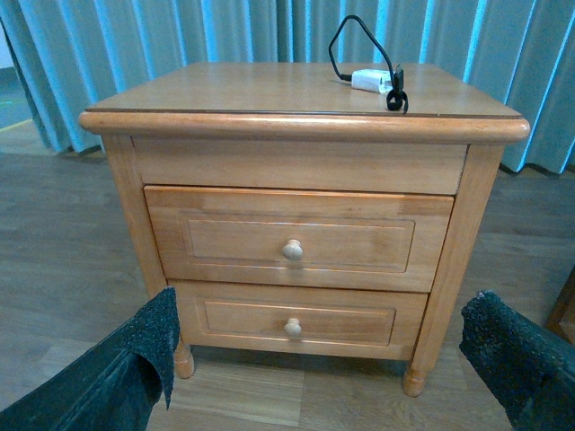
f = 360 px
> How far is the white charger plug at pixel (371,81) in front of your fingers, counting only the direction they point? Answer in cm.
About 40.8 cm
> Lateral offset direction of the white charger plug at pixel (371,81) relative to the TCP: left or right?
Right
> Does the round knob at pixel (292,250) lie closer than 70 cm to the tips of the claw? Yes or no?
Yes
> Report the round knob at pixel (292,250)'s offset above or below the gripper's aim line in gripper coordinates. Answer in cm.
Down: 18.6 cm
